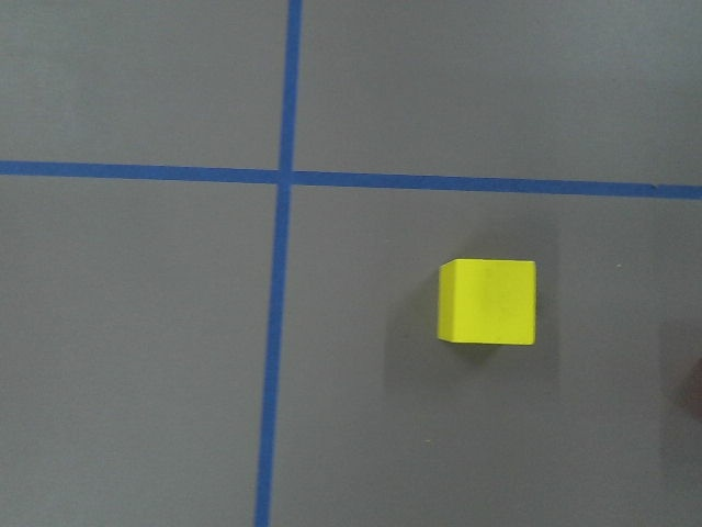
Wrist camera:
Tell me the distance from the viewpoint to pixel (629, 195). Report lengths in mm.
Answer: 367 mm
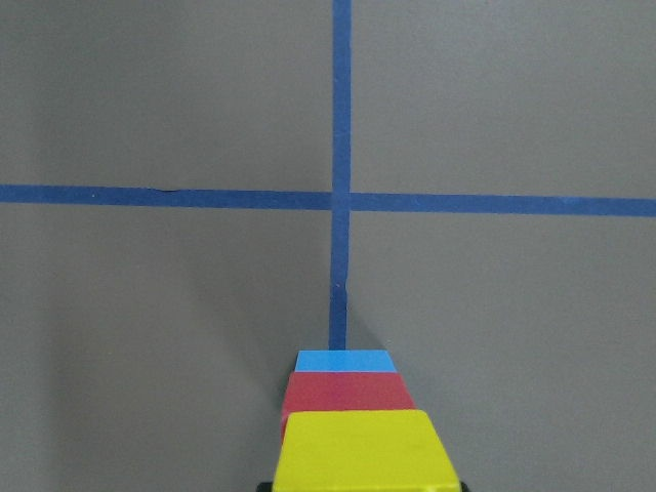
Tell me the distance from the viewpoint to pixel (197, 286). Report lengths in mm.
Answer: 268 mm
